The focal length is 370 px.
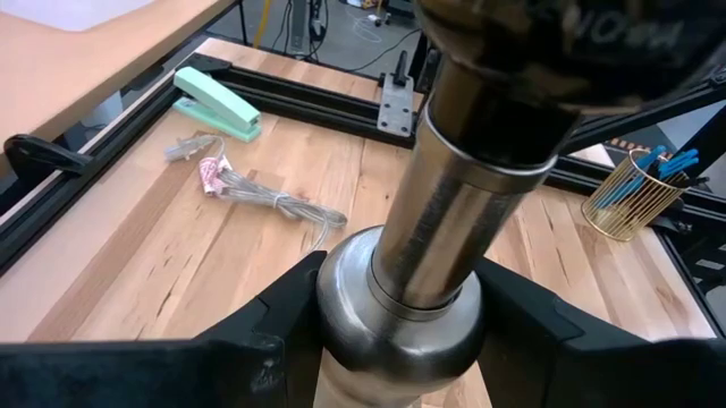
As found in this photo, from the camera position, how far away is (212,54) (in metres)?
0.525

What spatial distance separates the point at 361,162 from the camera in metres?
0.444

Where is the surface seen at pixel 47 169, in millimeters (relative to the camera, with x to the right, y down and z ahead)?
(-273, -33, 311)

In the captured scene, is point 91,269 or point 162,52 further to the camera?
point 162,52

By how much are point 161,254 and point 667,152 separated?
0.576 meters

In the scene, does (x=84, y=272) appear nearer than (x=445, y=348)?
No

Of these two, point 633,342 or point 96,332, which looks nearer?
point 633,342

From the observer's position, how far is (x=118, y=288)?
27.5 cm

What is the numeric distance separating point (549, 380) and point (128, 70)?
1.618ft

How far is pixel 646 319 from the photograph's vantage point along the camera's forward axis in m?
0.383

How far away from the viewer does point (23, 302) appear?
0.829 ft

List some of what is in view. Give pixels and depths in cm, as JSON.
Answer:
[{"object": "green stapler", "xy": [218, 92], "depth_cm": 41.4}]

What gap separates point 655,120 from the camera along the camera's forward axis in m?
0.432

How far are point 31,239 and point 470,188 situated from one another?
1.147 ft

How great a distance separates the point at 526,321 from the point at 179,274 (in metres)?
0.290

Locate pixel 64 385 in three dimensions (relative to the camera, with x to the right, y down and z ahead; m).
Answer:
(-0.030, 0.018, 0.036)

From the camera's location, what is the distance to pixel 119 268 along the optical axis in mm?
285

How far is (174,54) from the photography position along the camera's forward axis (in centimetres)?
49.0
